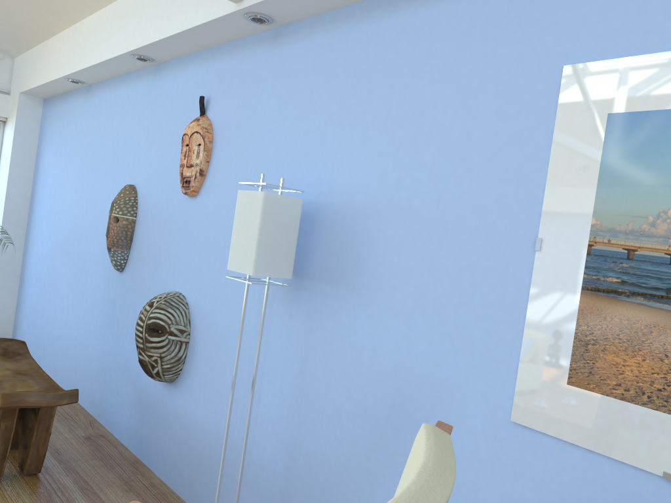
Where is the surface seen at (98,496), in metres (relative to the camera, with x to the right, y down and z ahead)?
(-1.08, 1.12, 2.66)

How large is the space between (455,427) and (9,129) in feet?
16.7

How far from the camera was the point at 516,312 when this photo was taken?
155 centimetres

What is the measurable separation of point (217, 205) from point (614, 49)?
186 centimetres

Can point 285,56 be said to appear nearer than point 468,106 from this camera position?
No

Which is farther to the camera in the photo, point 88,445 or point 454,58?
point 88,445

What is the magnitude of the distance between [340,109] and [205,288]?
3.72 feet

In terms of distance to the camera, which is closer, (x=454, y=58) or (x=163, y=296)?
(x=454, y=58)

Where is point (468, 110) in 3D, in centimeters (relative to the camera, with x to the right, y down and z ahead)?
(40, -42, 173)

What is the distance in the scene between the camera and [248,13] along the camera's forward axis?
2413mm

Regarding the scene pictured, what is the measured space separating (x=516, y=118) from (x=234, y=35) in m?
1.62

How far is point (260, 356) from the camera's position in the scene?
94.3 inches

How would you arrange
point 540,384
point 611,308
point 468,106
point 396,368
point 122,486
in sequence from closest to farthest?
point 611,308, point 540,384, point 468,106, point 396,368, point 122,486

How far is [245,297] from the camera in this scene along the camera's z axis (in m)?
2.14

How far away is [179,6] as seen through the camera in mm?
2815

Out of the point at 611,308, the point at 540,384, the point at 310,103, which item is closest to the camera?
the point at 611,308

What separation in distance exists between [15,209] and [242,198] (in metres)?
3.92

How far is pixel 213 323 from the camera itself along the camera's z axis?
2.69 metres

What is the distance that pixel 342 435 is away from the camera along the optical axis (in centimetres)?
200

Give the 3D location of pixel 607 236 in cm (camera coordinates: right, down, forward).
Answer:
(65, -4, 138)

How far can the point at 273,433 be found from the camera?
7.48ft

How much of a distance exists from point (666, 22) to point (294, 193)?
139 centimetres

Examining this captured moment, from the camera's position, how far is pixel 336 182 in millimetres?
2143
